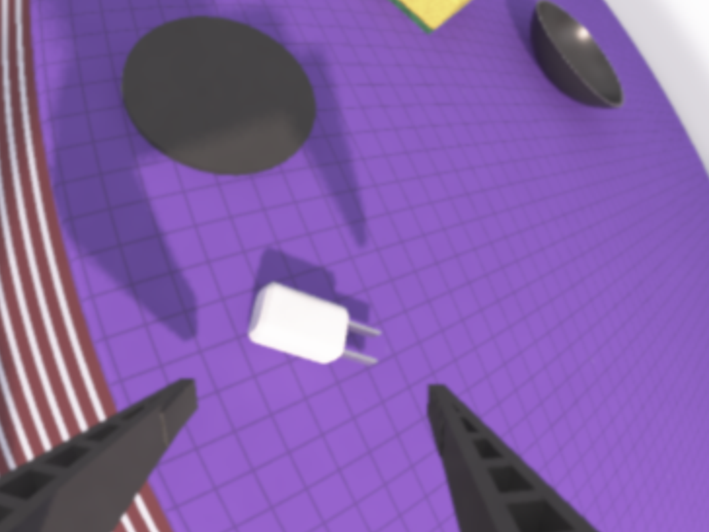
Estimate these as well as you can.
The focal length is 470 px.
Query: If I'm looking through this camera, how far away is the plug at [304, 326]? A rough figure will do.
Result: approximately 18 centimeters
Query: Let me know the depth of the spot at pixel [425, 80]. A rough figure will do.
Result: approximately 31 centimeters
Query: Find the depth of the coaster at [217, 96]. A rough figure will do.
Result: approximately 21 centimeters
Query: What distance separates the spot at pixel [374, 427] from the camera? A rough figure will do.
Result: approximately 20 centimeters
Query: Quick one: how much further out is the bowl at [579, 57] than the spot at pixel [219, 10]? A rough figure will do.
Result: approximately 21 centimeters
